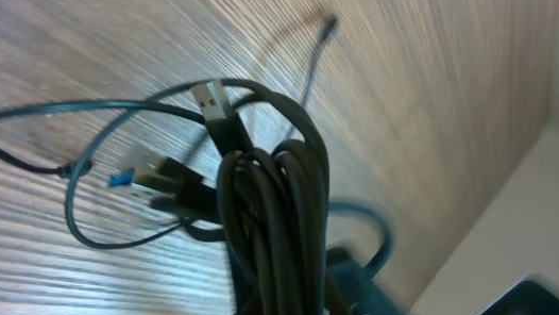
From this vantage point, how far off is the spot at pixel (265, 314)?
approx. 63 millimetres
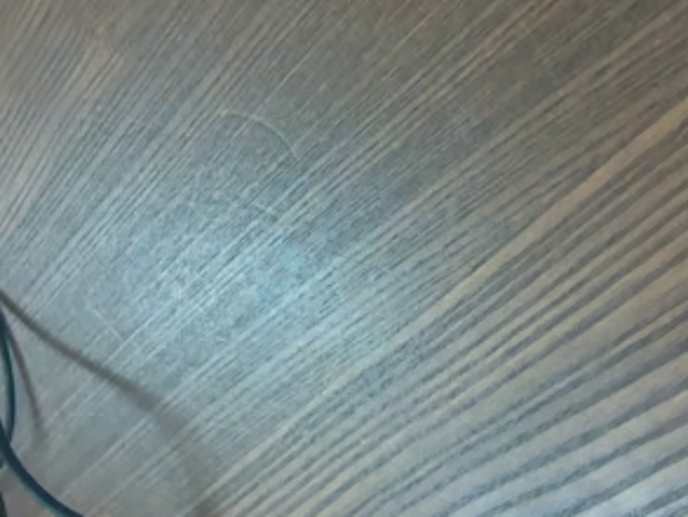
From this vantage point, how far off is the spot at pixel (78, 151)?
approx. 258 millimetres
